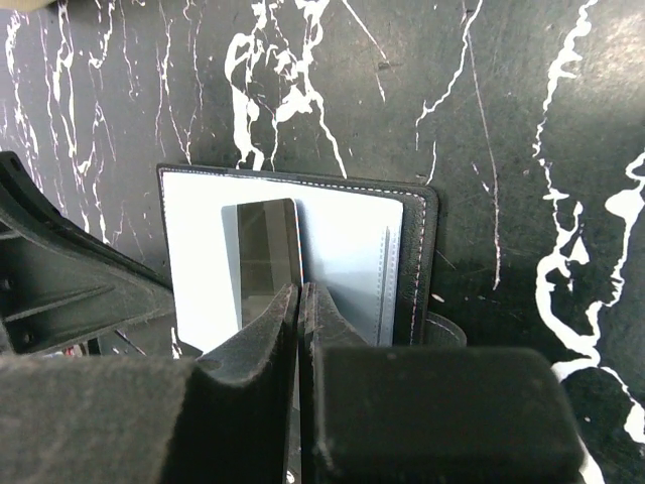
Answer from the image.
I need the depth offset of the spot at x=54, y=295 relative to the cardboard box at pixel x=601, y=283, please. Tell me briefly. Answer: The camera can't see the cardboard box from here.
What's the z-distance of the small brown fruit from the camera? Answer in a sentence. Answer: I can't tell, because I don't see any small brown fruit.
